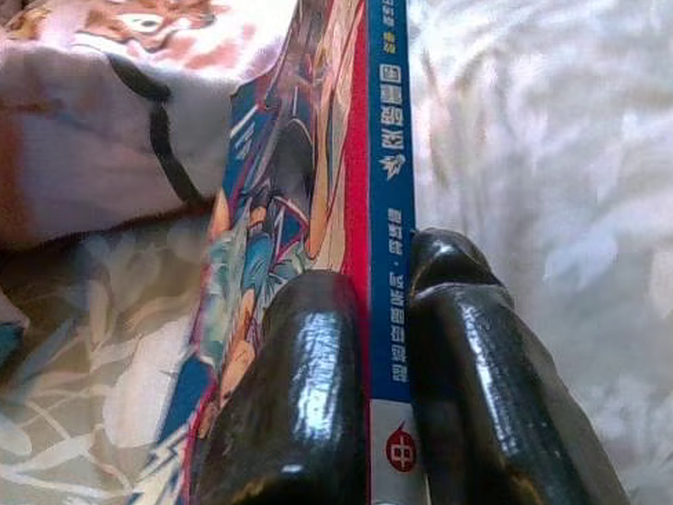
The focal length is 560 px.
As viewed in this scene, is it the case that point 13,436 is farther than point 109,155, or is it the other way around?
point 109,155

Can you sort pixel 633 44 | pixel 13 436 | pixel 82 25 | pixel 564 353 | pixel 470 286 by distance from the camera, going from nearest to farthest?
pixel 470 286, pixel 564 353, pixel 13 436, pixel 633 44, pixel 82 25

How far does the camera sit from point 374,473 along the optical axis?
0.069 meters

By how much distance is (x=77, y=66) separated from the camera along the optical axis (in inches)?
10.24

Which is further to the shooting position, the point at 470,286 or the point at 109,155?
the point at 109,155

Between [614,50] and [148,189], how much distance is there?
28.5 centimetres

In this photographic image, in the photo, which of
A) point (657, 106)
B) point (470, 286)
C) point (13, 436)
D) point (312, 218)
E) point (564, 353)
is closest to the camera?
point (470, 286)

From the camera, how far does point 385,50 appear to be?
10.7 centimetres

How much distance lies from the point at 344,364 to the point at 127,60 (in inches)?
9.80

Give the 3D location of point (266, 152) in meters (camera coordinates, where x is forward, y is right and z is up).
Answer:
(0.241, -0.030, 0.042)

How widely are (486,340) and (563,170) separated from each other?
0.217 meters

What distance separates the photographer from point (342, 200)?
0.105 metres

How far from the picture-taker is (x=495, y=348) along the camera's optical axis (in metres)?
0.065

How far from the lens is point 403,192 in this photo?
3.71 inches

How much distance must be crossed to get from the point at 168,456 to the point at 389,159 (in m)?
0.153

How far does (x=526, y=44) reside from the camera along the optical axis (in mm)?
370

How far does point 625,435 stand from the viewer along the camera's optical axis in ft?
0.517

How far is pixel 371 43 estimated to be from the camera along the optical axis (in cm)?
10.7

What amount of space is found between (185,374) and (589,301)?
15.8cm

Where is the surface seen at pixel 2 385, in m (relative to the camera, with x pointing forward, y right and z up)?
(0.255, -0.149, -0.060)

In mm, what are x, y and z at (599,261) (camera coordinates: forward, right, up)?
(209, 102, -4)

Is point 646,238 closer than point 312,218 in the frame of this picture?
No
